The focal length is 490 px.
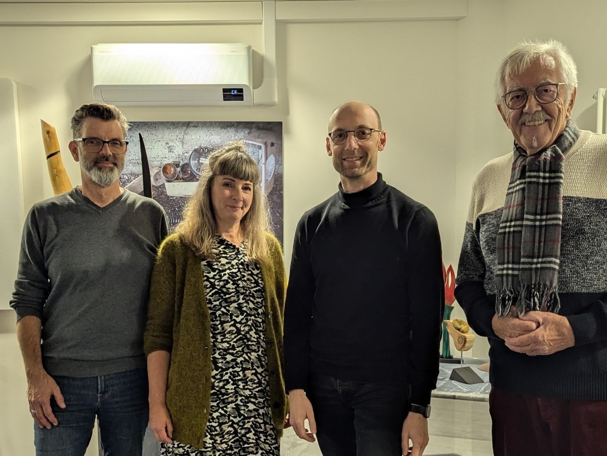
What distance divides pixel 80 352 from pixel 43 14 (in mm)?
2335

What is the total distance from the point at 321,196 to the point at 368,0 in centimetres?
119

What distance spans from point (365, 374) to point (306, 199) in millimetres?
1746

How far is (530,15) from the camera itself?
264 centimetres

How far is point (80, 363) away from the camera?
5.08 ft

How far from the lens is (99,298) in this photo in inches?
61.2

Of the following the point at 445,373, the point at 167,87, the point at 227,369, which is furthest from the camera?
the point at 167,87

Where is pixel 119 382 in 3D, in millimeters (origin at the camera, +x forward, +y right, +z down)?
(1565, -594, 498)

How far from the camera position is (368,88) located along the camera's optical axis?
2955mm

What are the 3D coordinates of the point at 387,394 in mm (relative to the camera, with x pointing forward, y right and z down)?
(1363, 235, 467)

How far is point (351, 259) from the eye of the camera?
142 centimetres

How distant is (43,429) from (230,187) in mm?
972

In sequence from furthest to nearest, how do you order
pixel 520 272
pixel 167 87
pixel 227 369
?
pixel 167 87 → pixel 227 369 → pixel 520 272

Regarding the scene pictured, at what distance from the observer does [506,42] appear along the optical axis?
111 inches

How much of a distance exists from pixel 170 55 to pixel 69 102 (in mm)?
727

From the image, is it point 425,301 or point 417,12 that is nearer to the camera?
point 425,301

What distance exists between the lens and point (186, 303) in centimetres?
147

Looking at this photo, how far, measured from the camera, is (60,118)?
9.82 ft

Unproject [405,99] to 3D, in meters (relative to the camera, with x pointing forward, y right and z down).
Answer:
(2.94, 0.62, -0.78)

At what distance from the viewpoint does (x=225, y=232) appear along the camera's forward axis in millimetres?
1604

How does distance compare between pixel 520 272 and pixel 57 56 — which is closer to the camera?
pixel 520 272

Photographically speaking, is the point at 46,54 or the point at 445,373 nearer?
the point at 445,373

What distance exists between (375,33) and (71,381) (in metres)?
2.45
